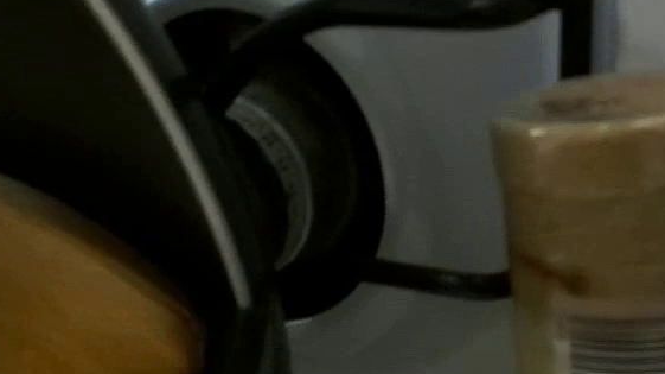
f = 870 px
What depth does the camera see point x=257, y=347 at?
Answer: Around 14.0 centimetres
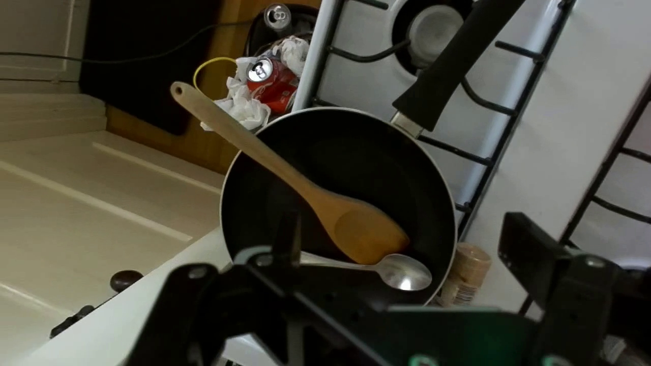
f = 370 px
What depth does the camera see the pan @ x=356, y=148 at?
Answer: Around 42.1 centimetres
